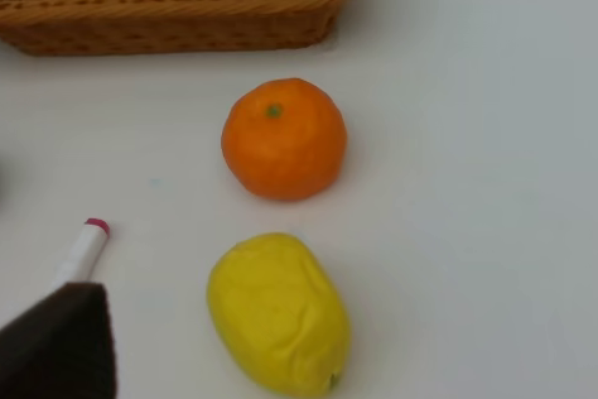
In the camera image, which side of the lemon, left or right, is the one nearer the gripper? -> Right.
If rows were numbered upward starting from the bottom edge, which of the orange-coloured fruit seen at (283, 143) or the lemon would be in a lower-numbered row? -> The lemon.
